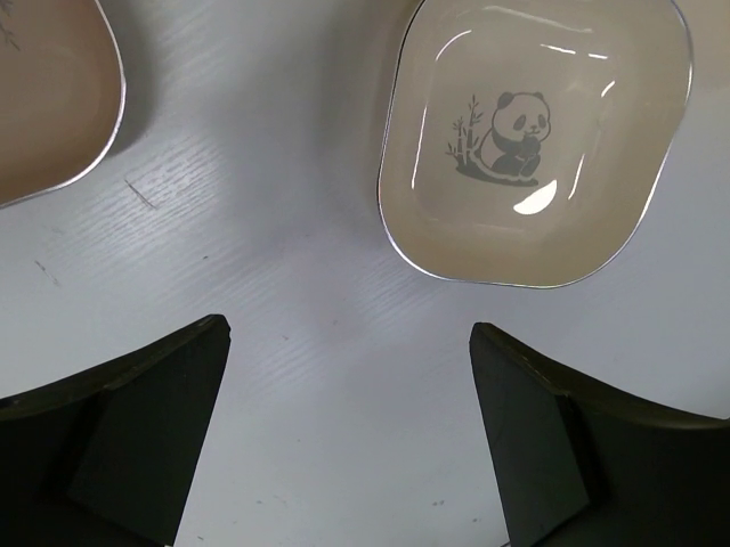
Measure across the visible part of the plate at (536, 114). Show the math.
Real span ≈ 14.2 cm
Edges: (384, 143), (670, 143)
Span in the image = 670 - 384 = 286 px
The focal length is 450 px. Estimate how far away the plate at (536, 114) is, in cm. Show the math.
Distance from the camera = focal length × real span / span in the image = 450 × 14.2 / 286 = 22.3 cm
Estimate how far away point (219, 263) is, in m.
0.24
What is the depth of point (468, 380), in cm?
29.6
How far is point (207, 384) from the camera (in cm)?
13.3
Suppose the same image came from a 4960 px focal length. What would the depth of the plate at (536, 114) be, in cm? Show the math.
Distance from the camera = focal length × real span / span in the image = 4960 × 14.2 / 286 = 246.3 cm
